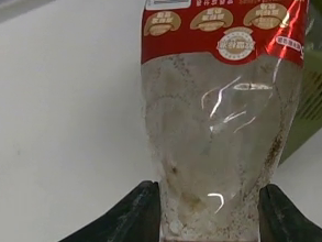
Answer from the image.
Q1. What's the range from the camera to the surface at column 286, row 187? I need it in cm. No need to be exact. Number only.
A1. 60

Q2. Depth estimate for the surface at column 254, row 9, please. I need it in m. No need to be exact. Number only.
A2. 0.14

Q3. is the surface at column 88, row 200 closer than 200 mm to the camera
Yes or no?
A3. No.

